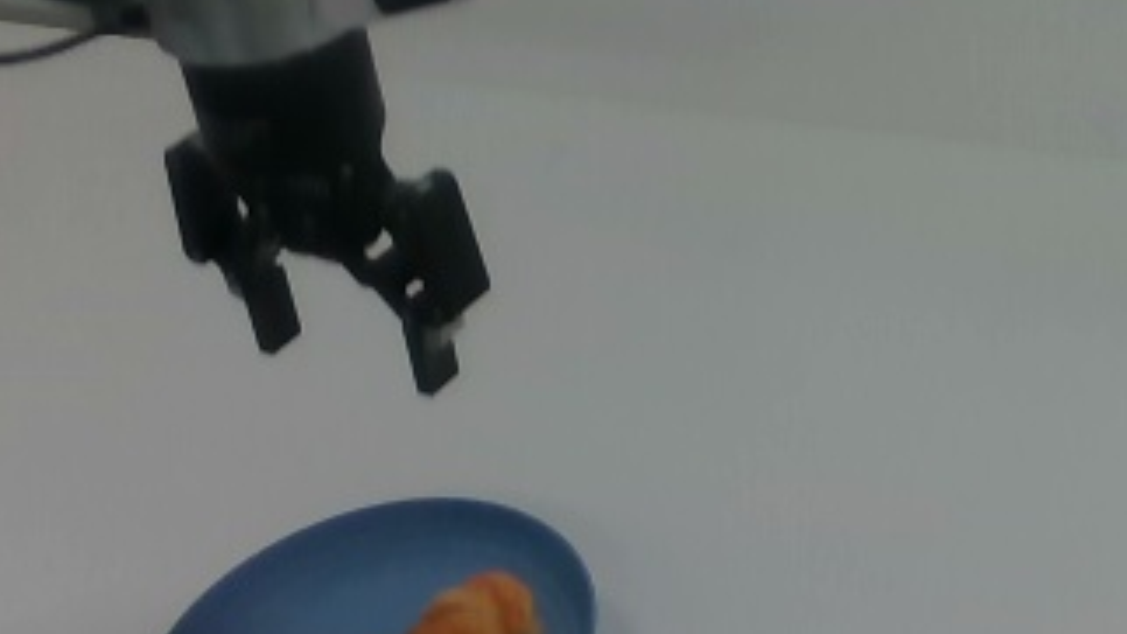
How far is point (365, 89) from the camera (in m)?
0.87
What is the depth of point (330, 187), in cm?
87.6
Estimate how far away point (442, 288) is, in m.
0.87
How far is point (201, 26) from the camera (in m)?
0.82
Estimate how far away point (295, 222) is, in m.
0.90
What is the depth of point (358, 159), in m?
0.87
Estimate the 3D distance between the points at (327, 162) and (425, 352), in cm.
9.8
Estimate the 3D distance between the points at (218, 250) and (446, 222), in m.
0.13
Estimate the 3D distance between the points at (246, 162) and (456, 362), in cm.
12.8
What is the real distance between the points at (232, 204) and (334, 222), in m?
0.09
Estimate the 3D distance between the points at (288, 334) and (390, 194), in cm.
13.3
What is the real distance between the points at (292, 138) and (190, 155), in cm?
9.3
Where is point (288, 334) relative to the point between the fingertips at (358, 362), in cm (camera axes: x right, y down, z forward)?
-3.6, -1.1, 2.1
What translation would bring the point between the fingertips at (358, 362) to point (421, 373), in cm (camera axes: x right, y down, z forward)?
3.5, 0.2, -3.7
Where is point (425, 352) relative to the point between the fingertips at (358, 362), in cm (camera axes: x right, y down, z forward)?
3.7, -0.7, -3.9
